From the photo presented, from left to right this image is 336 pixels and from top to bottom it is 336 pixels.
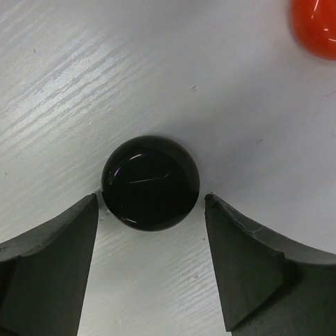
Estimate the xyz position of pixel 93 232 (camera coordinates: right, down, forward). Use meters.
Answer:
(-0.037, 0.032, 0.132)

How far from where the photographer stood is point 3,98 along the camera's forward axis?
0.135 metres

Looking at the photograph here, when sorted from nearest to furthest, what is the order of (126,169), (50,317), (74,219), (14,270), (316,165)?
(14,270) < (50,317) < (74,219) < (126,169) < (316,165)

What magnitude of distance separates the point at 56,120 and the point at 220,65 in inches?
3.46

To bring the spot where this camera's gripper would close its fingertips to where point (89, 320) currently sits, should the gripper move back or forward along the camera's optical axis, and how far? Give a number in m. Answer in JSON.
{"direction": "forward", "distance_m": 0.019}

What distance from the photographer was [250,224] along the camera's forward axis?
0.102 m

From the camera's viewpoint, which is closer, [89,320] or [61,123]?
[61,123]

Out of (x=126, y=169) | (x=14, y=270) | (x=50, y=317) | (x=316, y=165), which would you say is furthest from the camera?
(x=316, y=165)

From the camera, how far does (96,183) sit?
0.148m

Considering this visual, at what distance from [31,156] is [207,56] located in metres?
0.105

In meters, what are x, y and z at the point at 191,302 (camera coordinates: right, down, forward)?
(0.015, 0.083, 0.168)

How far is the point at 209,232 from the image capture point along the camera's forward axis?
0.136m

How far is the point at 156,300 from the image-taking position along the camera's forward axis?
16.7cm

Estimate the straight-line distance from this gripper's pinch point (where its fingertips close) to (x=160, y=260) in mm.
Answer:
39

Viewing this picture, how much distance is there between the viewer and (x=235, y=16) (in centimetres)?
13.1

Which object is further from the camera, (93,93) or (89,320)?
(89,320)

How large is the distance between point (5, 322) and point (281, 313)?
64 millimetres

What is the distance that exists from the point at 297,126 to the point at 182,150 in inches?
2.48

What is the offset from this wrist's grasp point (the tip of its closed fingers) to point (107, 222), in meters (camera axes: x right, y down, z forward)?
(-0.025, 0.014, 0.004)

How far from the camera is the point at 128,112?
140 millimetres

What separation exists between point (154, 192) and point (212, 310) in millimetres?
92

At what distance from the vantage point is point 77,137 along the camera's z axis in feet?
0.464

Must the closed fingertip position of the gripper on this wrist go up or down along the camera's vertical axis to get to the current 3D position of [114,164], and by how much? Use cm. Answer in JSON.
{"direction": "up", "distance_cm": 1.9}

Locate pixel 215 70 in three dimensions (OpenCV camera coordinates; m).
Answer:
(0.023, -0.048, 0.137)

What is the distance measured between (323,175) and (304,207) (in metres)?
0.021

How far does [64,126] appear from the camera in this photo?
0.140 m

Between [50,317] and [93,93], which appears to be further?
[93,93]
